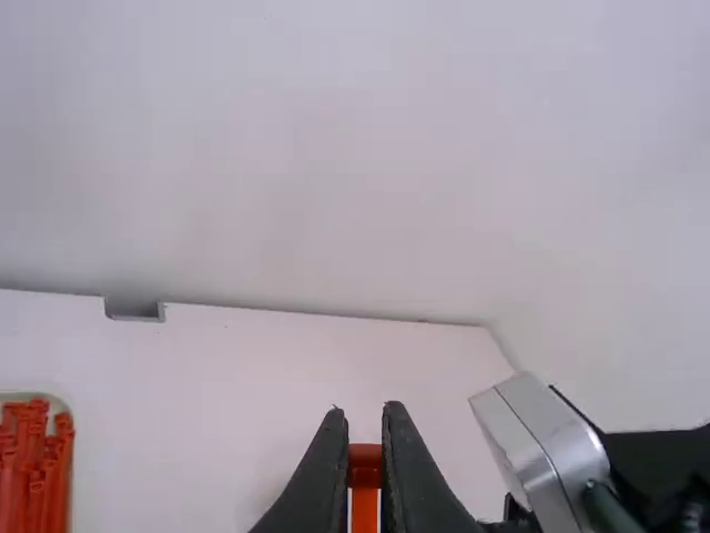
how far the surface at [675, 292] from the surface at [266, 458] It's about 779 mm.
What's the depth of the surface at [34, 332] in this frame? 425 mm from the camera.
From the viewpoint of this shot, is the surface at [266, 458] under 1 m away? yes
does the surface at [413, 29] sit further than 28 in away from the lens no
